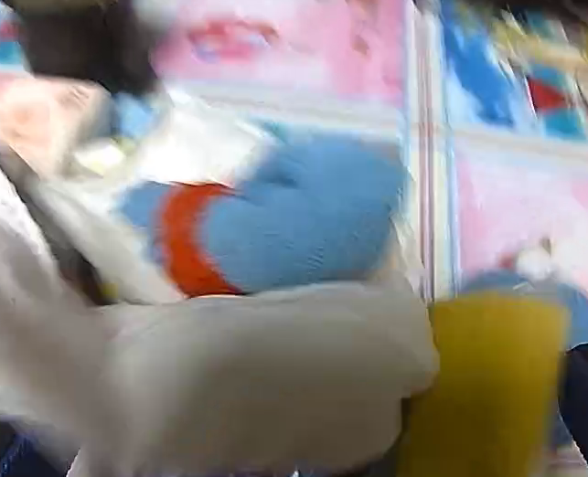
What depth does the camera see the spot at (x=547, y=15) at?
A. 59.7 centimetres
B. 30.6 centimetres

B

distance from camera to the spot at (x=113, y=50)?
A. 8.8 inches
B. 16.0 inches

A

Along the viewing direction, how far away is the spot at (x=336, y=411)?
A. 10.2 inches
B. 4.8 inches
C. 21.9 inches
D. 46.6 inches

B

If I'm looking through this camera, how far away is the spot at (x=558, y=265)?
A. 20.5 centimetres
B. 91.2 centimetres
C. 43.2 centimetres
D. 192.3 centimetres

A

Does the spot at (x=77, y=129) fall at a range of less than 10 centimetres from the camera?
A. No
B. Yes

A

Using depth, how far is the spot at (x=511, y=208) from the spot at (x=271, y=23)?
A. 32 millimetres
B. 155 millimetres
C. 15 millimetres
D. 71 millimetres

B

